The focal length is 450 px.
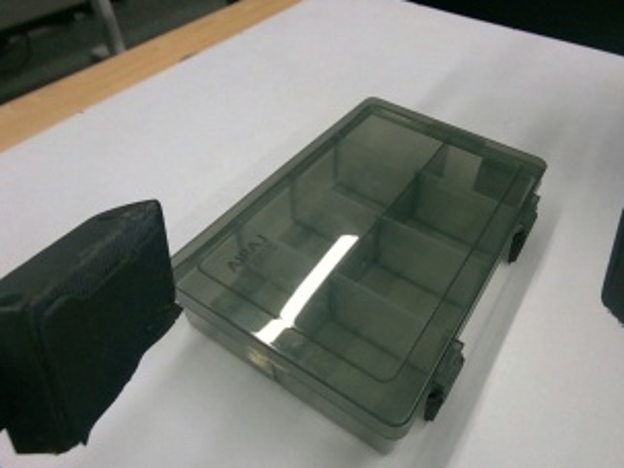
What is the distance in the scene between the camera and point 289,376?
0.195 metres

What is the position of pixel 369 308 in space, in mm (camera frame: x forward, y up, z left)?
(210, -35, -28)

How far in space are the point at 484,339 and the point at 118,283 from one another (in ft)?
0.701

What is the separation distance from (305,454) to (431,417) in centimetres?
6.0

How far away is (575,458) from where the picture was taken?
0.636ft

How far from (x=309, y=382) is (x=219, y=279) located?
2.63 inches

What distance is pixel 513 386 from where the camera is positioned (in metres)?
0.219

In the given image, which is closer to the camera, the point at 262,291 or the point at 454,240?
the point at 262,291

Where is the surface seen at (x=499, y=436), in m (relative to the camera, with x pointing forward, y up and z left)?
(0.203, -0.096, -0.089)

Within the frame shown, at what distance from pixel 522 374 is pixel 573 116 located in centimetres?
27.8

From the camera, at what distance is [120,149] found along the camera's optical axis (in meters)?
0.363

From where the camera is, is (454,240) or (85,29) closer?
(454,240)

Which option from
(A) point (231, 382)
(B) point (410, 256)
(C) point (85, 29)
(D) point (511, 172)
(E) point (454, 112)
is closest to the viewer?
(A) point (231, 382)

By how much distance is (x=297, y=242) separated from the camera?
0.256 meters

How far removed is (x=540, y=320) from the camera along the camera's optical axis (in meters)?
0.244

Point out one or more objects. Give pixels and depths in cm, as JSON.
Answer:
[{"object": "box", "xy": [363, 266], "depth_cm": 25.8}]

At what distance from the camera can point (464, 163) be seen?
29.8 cm

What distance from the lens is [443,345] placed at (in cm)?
18.8
